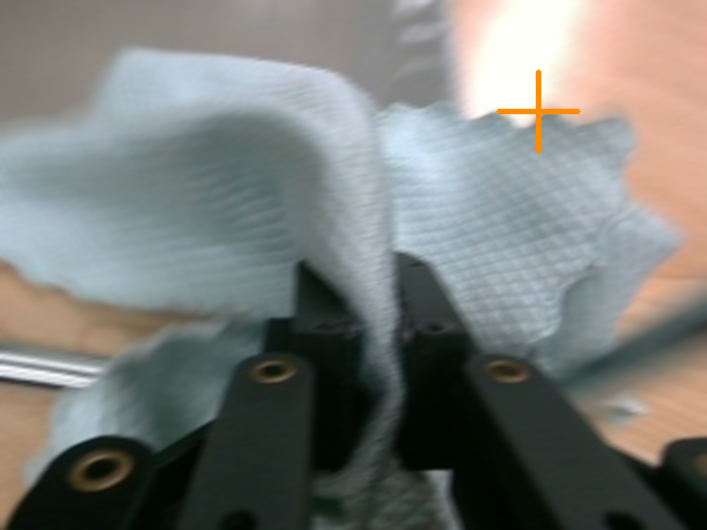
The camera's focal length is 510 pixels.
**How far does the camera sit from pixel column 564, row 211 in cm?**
9.3

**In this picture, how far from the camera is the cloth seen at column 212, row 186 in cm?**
9.3

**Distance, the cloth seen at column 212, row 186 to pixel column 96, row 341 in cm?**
3.8

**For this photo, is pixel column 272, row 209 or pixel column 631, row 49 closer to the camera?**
pixel column 272, row 209

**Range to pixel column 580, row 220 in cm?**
9.2

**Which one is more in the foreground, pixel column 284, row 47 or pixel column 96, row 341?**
pixel column 96, row 341

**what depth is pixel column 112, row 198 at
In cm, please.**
9.4

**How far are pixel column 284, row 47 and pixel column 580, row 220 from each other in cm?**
13.6

